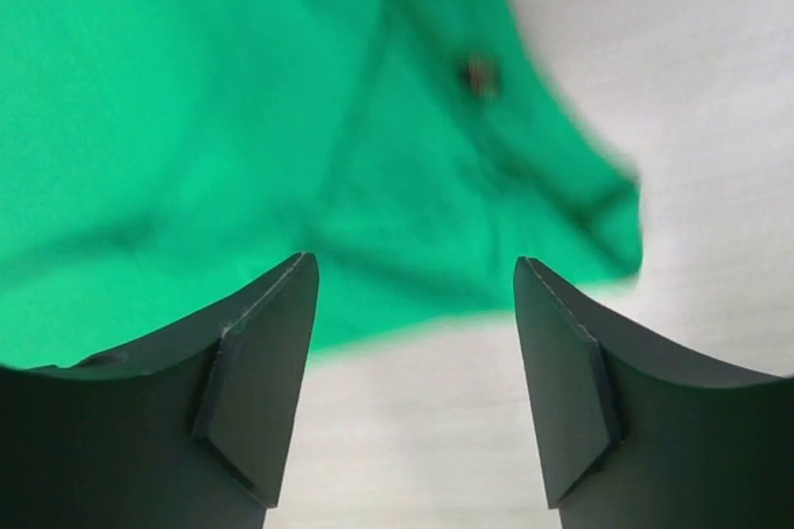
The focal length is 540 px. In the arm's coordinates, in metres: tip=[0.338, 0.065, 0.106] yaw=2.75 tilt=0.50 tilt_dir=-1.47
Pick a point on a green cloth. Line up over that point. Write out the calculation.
Green cloth: at (224, 92)
Where the gripper would land: (468, 157)
Gap right in the picture ~ -0.112 m
Gap up in the picture ~ 0.021 m
Picture right, in the arm's axes = (cos(yaw), sin(yaw)) = (cos(2.75), sin(2.75)) = (-0.924, 0.382)
Picture up, in the arm's axes = (-sin(yaw), cos(yaw)) = (-0.382, -0.924)
Move = gap right * picture right + gap up * picture up = -0.112 * (-0.924, 0.382) + 0.021 * (-0.382, -0.924) = (0.095, -0.062) m
Goal = tip + move = (0.338, 0.065) + (0.095, -0.062) = (0.433, 0.003) m
Distance to move = sqrt(0.095**2 + (-0.062)**2) = 0.113 m
Lined up before moving (within 0.02 m)? 0.113 >= 0.02, so no
